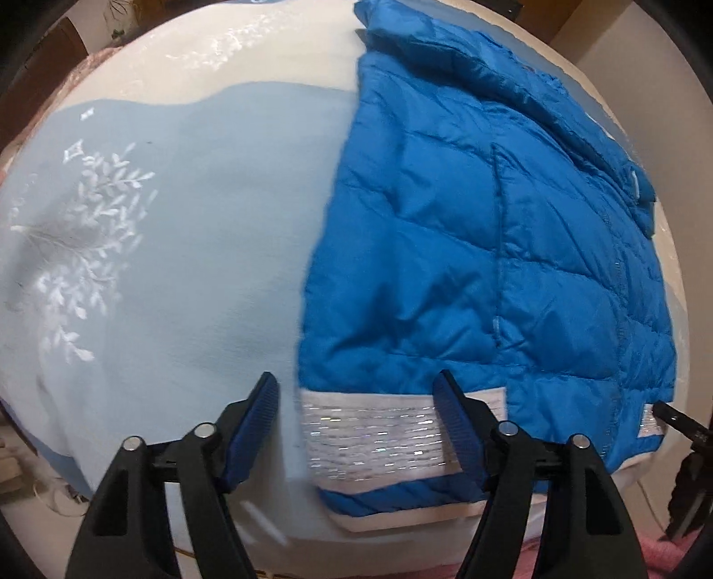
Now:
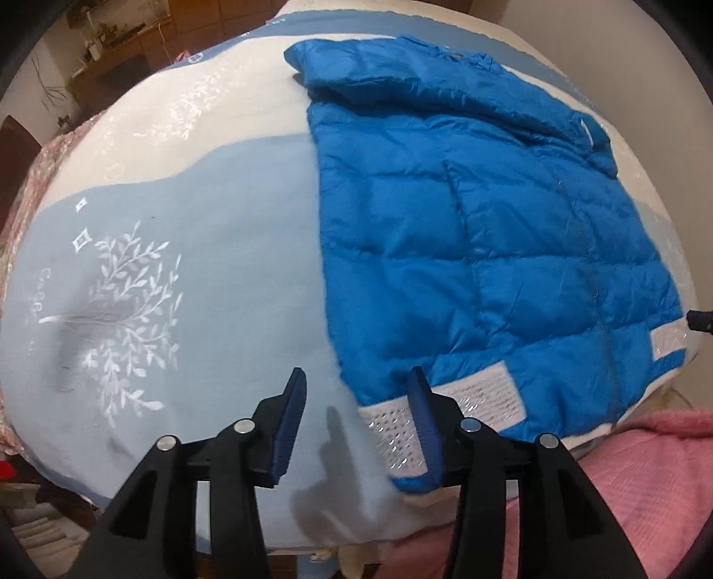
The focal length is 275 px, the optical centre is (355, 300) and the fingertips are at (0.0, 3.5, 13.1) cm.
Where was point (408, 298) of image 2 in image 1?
[415, 273]
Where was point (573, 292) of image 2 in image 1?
[604, 329]
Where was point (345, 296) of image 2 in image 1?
[344, 243]
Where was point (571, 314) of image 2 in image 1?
[598, 353]
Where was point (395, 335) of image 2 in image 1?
[383, 314]
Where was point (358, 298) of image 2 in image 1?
[353, 251]
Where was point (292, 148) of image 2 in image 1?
[324, 102]
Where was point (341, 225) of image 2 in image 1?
[369, 161]
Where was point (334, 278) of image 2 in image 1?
[341, 218]
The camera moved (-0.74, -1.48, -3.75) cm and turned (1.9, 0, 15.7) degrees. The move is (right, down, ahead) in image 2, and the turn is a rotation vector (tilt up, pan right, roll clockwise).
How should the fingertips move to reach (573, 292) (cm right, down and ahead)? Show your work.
Match in image 1: (604, 329)
Lens distortion: too large to triangulate
Estimated depth ≈ 15.9 cm
Right of the camera ≈ 16.5 cm
Down from the camera ≈ -0.6 cm
Offset = (right, down, depth) − fingertips = (16.5, -0.6, 15.9) − (0.0, 3.5, 13.1) = (16.5, -4.1, 2.8) cm
Would closing now pinch that exact spot? no
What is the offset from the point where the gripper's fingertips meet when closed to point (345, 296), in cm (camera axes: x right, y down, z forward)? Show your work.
Match in image 1: (344, 243)
Lens distortion: small
Corrected for the turn = (344, 243) rotated by (-1.9, 0, -15.7) degrees = (330, 257)
Parallax in y = 257 − 296 = -39 px
Pixels from centre = 257 − 300 = -43 px
Depth = (focal length × move down − pixels from centre × move ahead) ÷ parallax = (275 × (-1.48) − (-43) × (-3.75)) ÷ (-39) = (-407 − 161.25) ÷ (-39) = -568.25 ÷ (-39) = 14.6 cm
Right of the camera = (x − centre x) × depth ÷ focal length = (345 − 355) × 14.6 ÷ 275 = -0.5 cm
Down from the camera = (y − centre y) × depth ÷ focal length = (296 − 300) × 14.6 ÷ 275 = -0.2 cm
Offset = (right, down, depth) − fingertips = (-0.5, -0.2, 14.6) − (0.0, 3.5, 13.1) = (-0.5, -3.7, 1.5) cm
Would closing now pinch that exact spot? no
